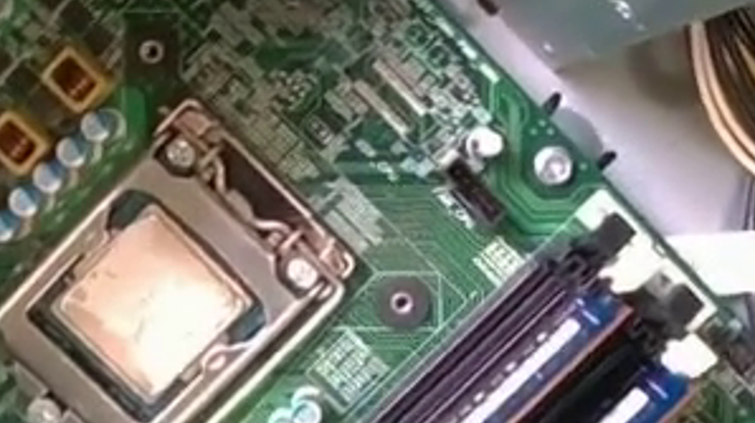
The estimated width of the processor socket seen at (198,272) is 6.7 cm.
